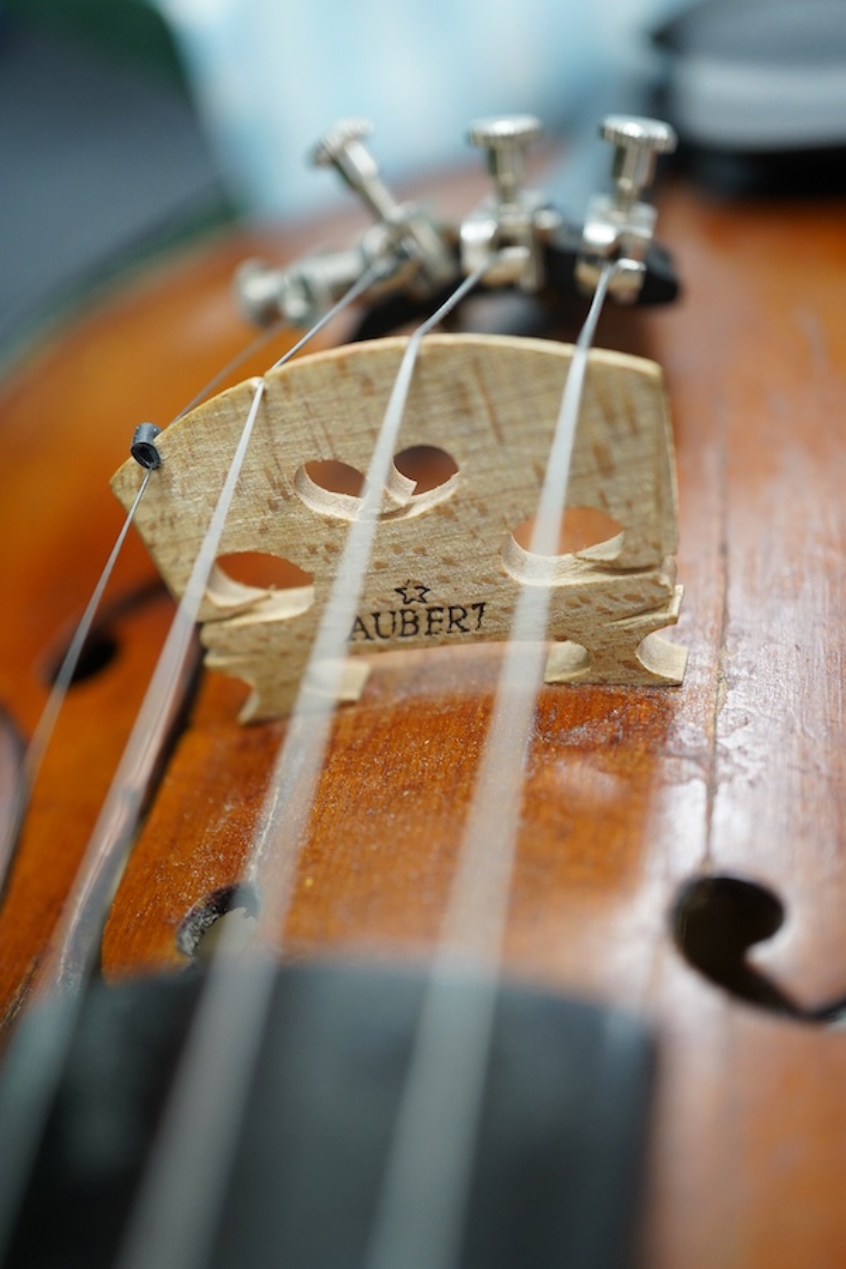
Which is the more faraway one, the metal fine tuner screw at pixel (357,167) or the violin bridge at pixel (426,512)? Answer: The metal fine tuner screw
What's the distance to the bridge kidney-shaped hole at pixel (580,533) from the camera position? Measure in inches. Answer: 6.2 in
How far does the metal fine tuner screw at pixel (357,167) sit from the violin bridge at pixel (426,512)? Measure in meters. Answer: 0.060 m
